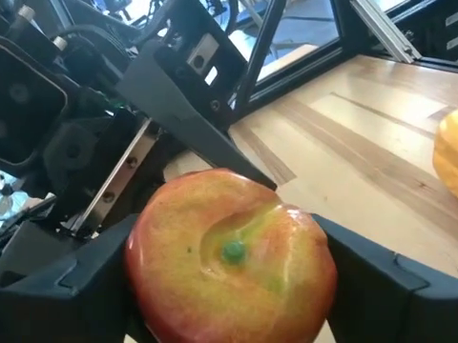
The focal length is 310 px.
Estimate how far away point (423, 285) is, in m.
0.060
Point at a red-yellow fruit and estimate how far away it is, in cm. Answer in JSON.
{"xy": [232, 272], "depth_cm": 7.3}
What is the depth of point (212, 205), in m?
0.080
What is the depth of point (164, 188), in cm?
8.7
